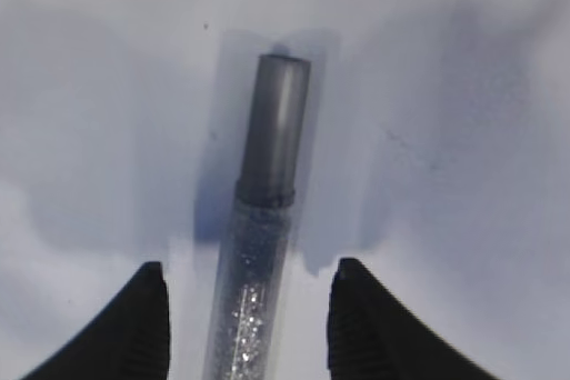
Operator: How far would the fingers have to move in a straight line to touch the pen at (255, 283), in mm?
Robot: 9 mm
